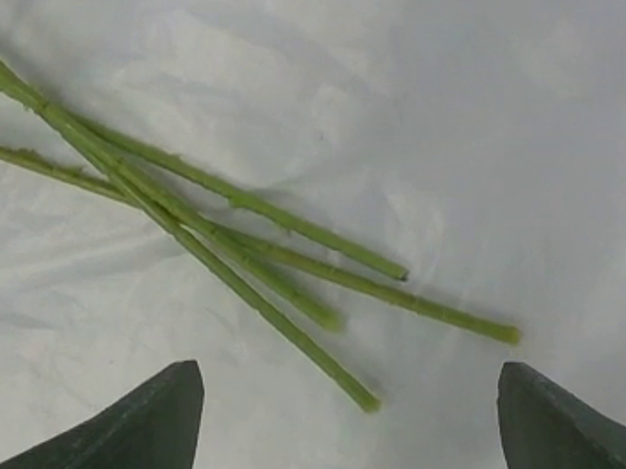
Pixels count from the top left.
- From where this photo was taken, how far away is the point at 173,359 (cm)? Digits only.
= 24.7
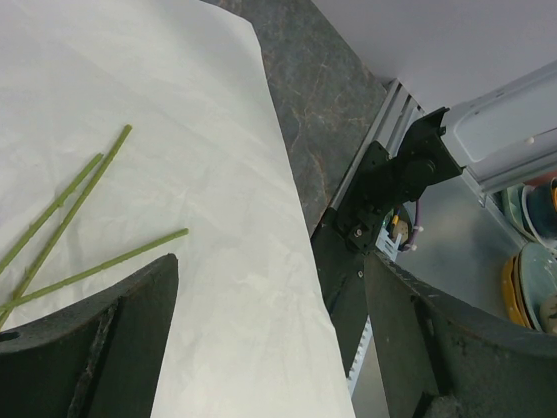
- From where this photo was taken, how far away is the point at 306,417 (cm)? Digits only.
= 38.0
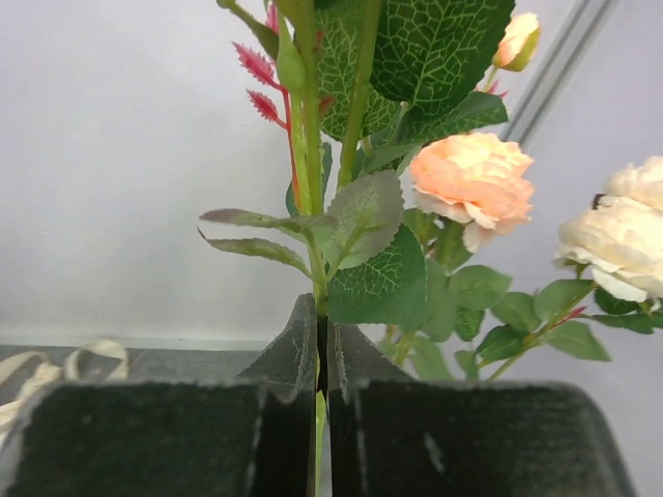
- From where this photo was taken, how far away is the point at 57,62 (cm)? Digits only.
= 41.2
